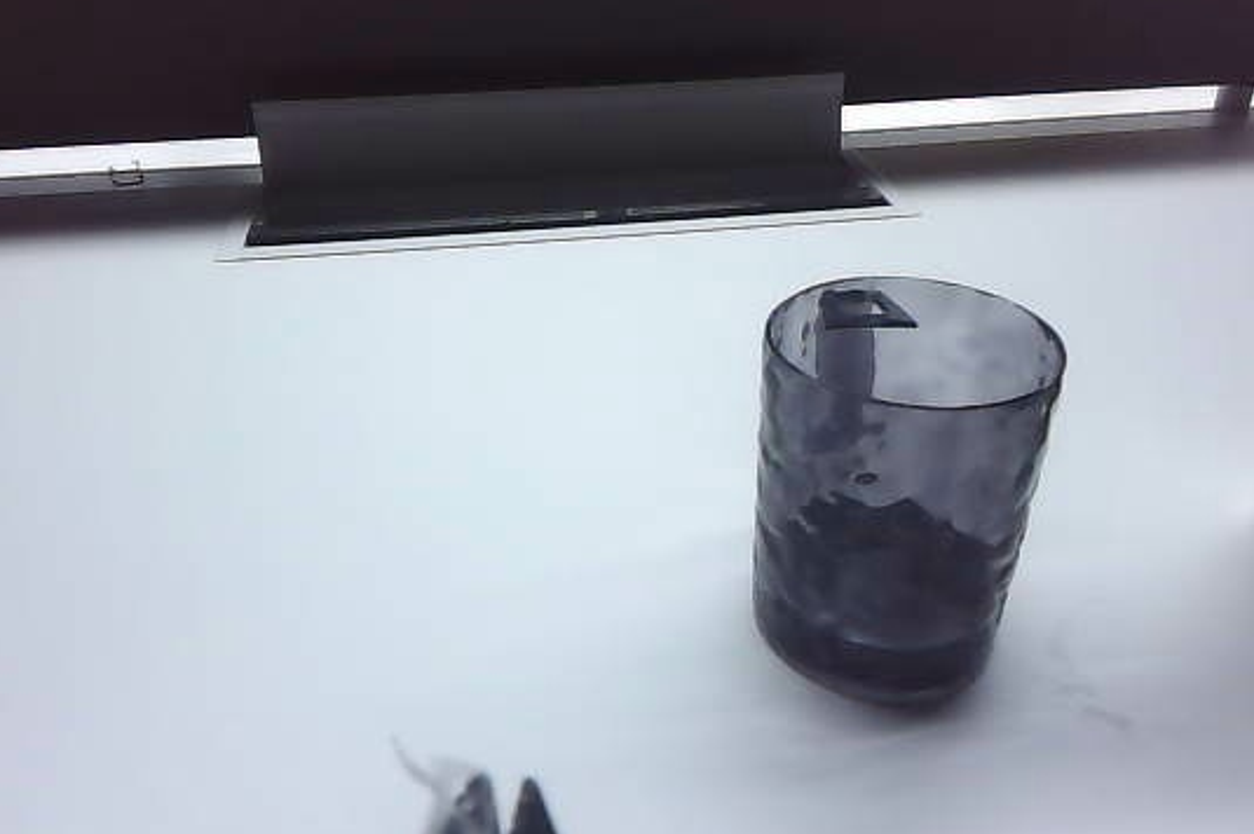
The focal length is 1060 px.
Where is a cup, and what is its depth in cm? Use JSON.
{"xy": [908, 500], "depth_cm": 26.6}
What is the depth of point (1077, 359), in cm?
46.5
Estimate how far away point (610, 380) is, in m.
0.45
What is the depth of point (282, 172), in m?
0.64
